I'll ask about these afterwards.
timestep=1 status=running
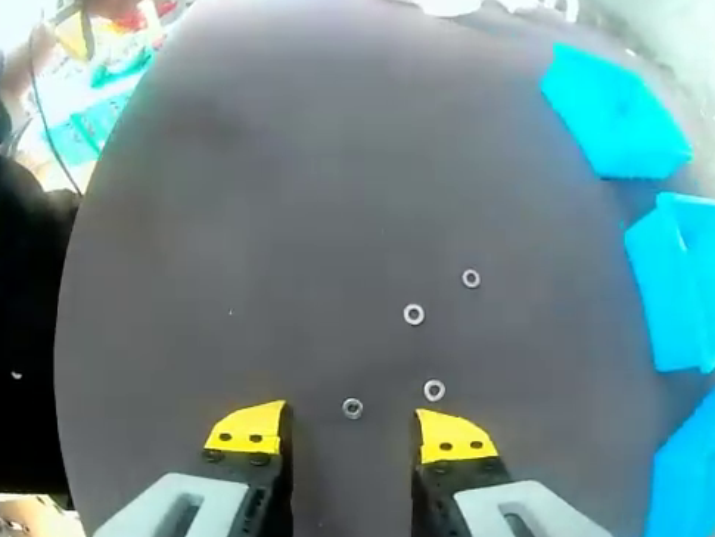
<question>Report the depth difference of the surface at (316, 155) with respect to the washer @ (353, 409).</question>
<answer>0.045 m.</answer>
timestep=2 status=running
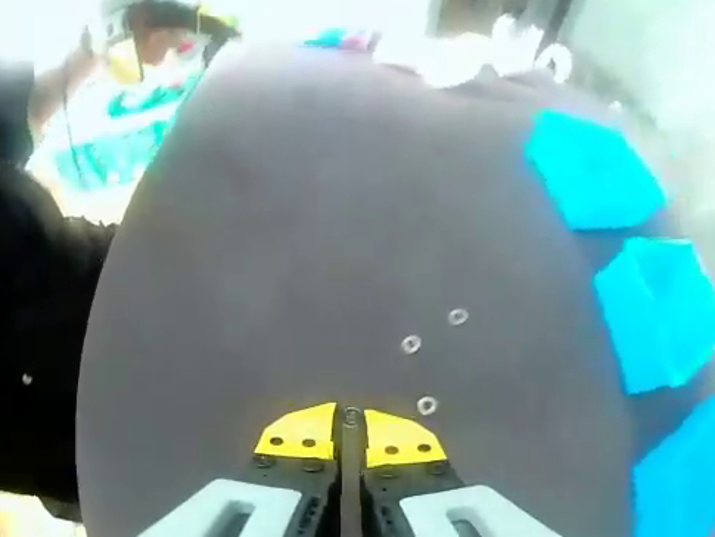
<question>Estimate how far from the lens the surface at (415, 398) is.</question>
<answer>0.163 m.</answer>
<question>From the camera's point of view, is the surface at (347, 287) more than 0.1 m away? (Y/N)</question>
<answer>Y.</answer>
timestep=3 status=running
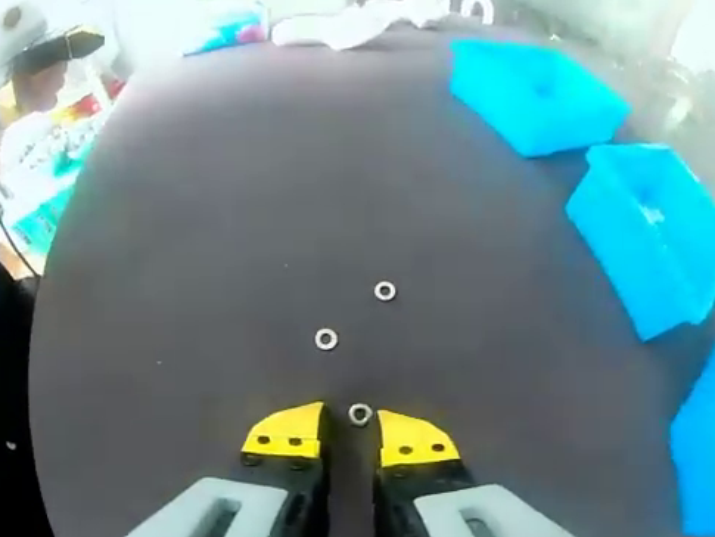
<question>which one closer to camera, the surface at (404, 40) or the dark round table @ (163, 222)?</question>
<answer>The dark round table @ (163, 222).</answer>
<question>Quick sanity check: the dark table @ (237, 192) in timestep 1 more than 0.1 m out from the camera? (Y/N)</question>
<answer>Y.</answer>
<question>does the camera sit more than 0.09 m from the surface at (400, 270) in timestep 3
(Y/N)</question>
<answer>Y.</answer>
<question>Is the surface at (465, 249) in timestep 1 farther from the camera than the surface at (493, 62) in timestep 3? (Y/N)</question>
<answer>N.</answer>
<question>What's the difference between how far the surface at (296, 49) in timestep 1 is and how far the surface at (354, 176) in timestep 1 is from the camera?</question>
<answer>0.045 m.</answer>
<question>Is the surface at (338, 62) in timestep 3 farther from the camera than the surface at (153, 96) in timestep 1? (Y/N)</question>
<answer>Y.</answer>
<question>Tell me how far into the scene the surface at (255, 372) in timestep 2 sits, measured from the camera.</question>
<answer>0.161 m.</answer>
